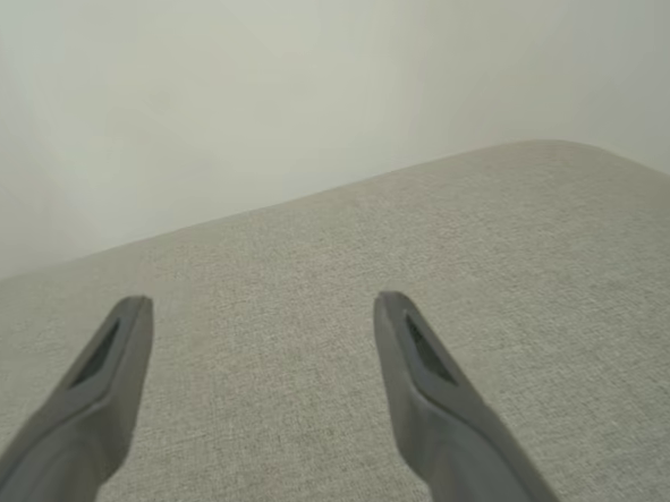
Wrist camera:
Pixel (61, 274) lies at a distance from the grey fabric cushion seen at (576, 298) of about 33.8 centimeters.
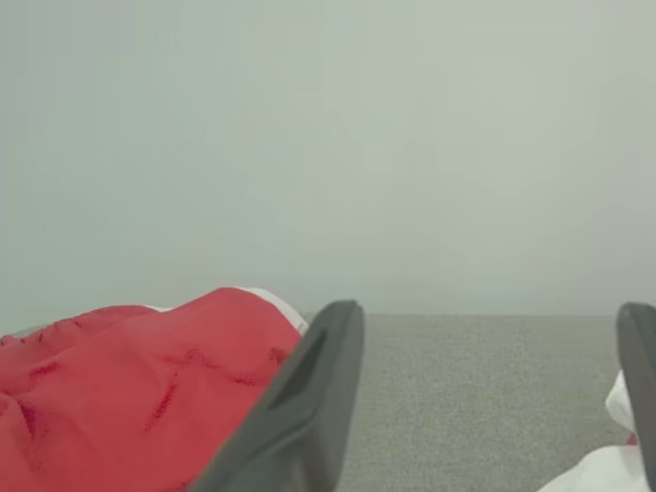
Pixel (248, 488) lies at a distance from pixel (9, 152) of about 65.5 centimeters.
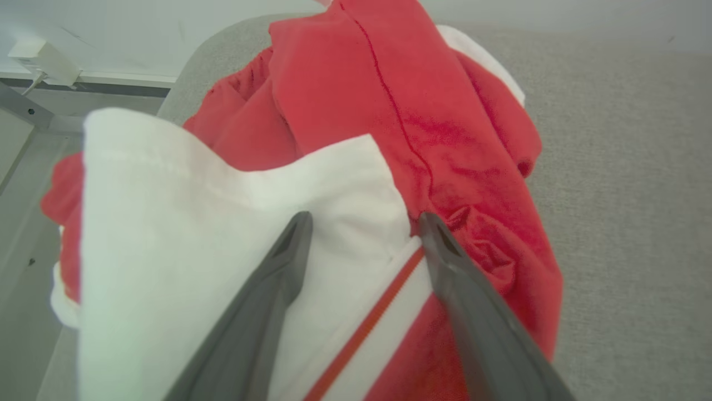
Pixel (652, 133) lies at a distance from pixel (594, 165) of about 5.3 centimeters.
